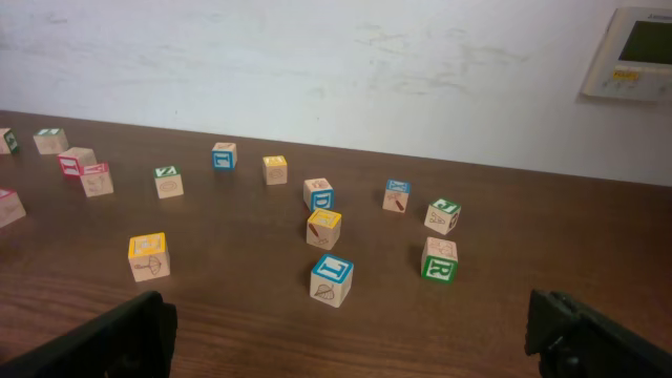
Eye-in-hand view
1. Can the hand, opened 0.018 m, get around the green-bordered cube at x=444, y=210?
No.
